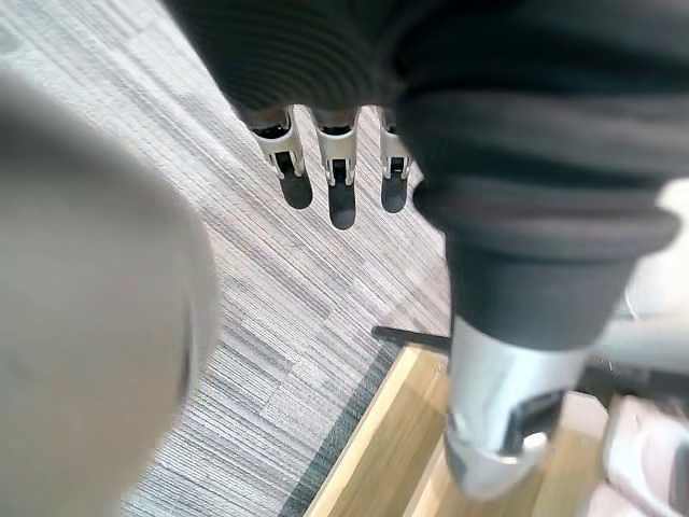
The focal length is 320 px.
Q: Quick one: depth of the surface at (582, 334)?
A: around 6.8 cm
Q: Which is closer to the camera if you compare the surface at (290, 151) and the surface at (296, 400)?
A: the surface at (290, 151)
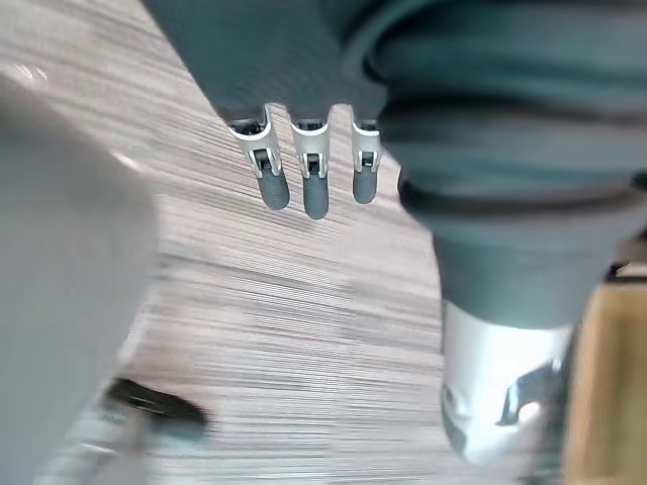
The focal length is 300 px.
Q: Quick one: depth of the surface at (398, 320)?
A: around 66.9 cm
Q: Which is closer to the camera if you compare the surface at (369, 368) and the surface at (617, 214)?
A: the surface at (617, 214)
